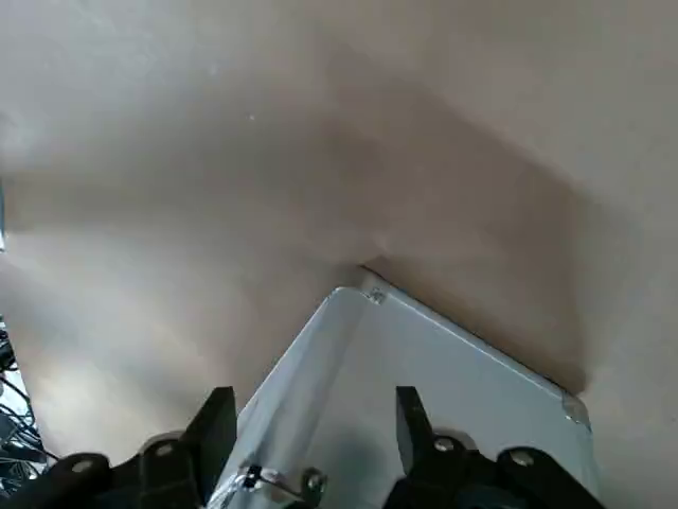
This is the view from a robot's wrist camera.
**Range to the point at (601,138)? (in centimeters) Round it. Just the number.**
15

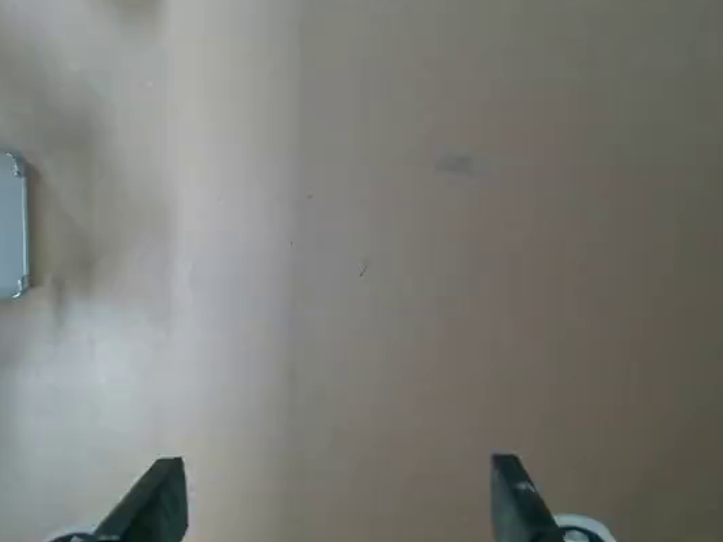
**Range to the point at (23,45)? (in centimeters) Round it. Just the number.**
59

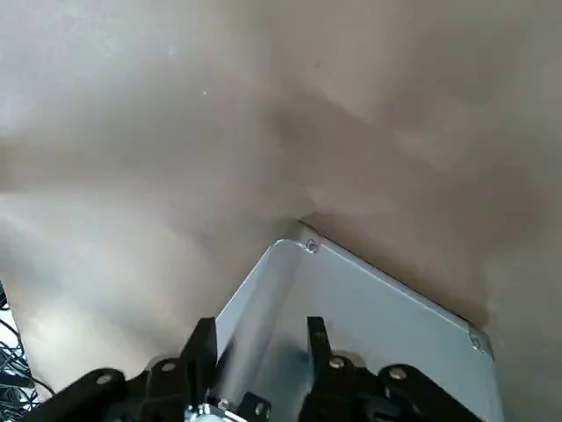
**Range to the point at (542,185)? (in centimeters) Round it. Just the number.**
16

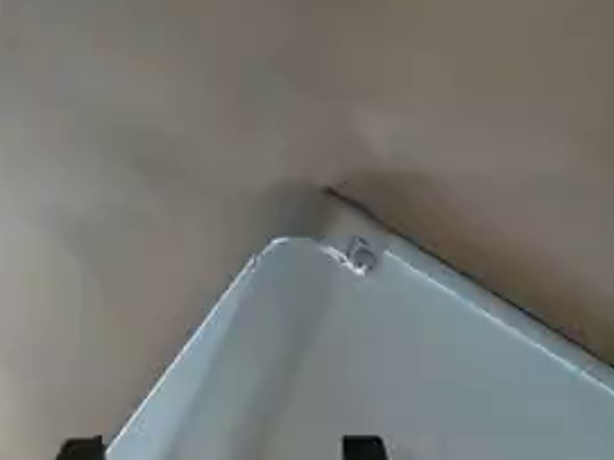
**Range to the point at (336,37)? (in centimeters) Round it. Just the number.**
19

